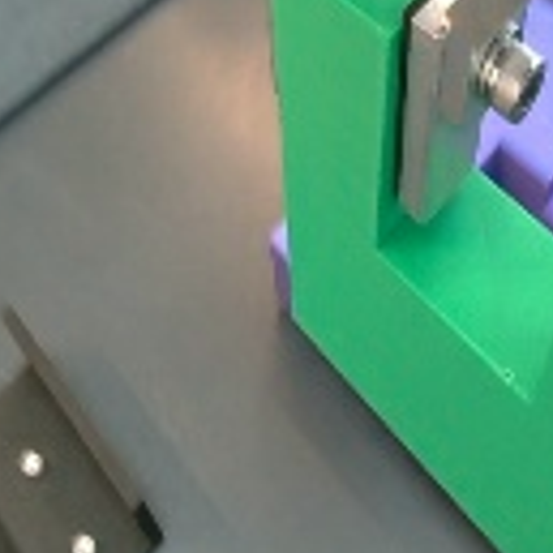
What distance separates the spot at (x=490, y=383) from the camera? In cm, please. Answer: I'd say 13.7cm.
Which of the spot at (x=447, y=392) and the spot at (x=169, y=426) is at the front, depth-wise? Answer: The spot at (x=447, y=392) is closest.
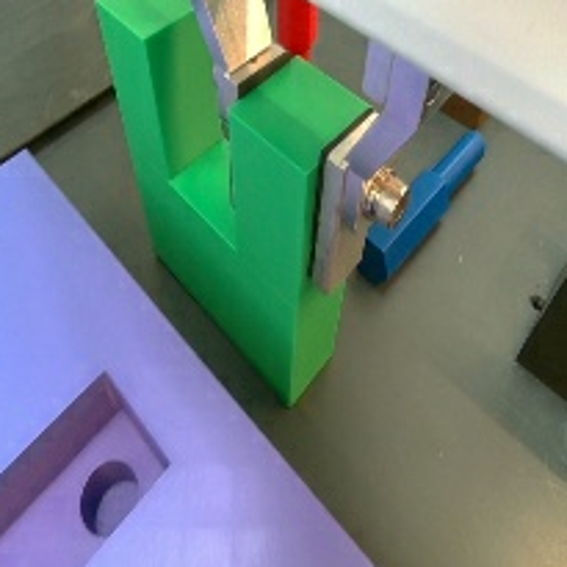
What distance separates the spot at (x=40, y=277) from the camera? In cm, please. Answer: I'd say 15.2cm.
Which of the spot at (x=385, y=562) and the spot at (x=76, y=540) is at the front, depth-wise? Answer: The spot at (x=76, y=540) is closest.
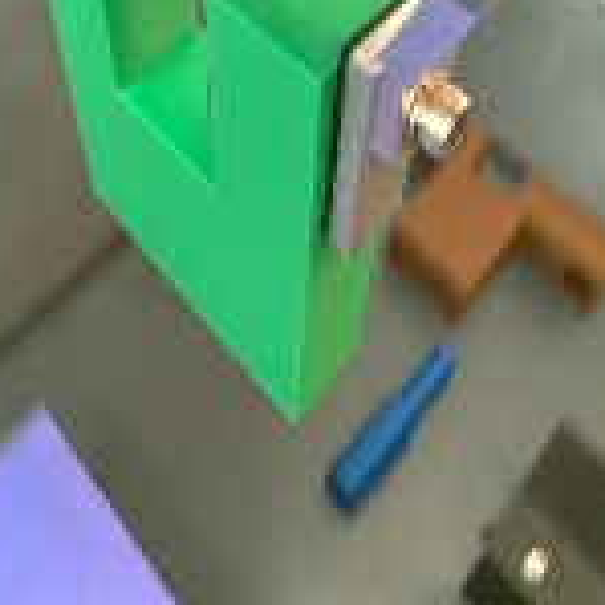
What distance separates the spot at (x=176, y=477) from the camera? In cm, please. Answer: I'd say 36.5cm.
